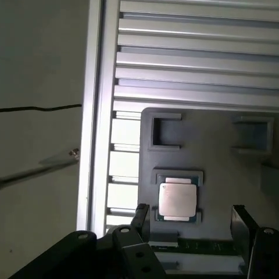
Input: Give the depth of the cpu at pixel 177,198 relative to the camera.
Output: 0.258 m.
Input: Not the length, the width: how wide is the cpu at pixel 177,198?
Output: 0.044 m.
